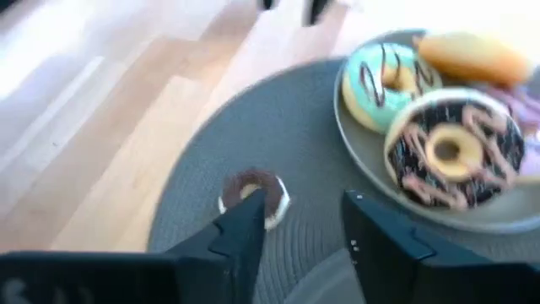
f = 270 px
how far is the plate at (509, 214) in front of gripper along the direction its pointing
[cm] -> 7.0 cm more.
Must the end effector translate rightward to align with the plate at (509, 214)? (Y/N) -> Y
